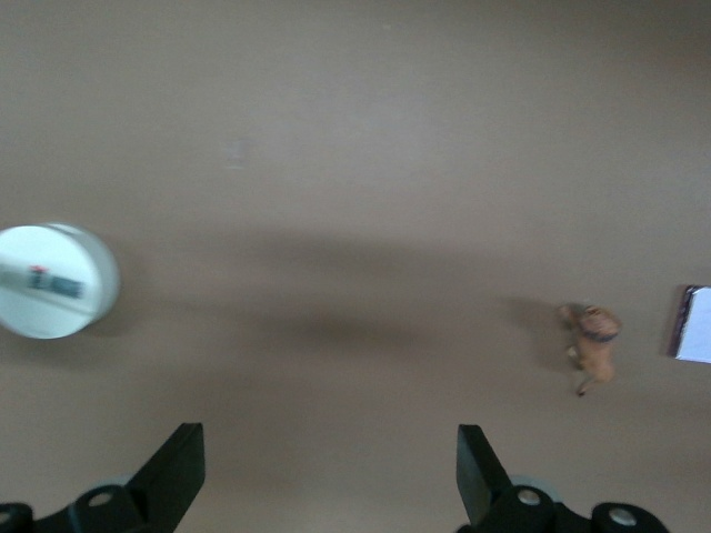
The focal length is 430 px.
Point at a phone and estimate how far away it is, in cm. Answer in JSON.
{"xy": [693, 324], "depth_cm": 48.1}
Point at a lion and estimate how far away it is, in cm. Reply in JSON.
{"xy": [594, 339], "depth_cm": 43.1}
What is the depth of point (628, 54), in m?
0.425
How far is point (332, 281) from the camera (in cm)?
47.1
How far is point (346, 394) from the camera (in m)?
0.500
